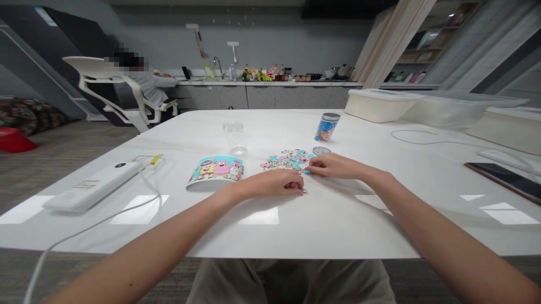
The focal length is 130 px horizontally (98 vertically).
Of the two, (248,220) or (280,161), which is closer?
(248,220)

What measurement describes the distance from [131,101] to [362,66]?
2.88 meters

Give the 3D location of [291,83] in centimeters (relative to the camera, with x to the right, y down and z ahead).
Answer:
(31.6, -126.8, 180.6)

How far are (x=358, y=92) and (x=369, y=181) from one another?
696 millimetres

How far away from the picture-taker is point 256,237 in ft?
0.67

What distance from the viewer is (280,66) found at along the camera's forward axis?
1777 millimetres

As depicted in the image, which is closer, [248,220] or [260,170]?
[248,220]

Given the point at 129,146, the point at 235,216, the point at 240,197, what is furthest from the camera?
the point at 129,146

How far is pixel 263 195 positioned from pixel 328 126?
1.183 ft

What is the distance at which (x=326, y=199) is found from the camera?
0.877ft

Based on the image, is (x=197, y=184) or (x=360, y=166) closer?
(x=360, y=166)

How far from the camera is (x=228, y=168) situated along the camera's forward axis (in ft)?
1.01

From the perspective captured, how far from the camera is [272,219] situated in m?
0.23

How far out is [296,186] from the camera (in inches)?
11.43

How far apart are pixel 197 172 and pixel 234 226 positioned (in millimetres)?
169

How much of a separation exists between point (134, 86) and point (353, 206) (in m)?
1.94

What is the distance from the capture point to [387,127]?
0.59m

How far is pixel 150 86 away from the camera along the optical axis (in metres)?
1.53

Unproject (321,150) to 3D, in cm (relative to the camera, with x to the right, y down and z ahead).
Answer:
(17.0, -0.7, 42.3)

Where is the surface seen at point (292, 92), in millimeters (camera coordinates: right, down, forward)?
(337, -1120, 1837)

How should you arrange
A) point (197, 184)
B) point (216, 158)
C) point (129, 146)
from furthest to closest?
point (129, 146) > point (216, 158) > point (197, 184)

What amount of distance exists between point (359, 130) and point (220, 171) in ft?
1.90

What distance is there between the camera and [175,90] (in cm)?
188.9
